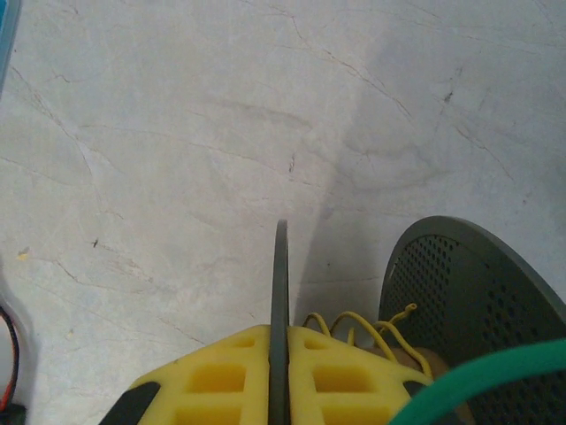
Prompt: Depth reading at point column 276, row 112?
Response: roughly 24 centimeters

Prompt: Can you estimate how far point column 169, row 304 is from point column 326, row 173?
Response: roughly 14 centimeters

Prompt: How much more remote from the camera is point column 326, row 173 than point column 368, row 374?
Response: roughly 17 centimeters

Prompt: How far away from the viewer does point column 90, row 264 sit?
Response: roughly 25 centimeters

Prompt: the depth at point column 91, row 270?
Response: roughly 25 centimeters

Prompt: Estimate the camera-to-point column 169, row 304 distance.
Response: roughly 25 centimeters

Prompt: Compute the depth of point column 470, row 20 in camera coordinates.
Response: roughly 23 centimeters

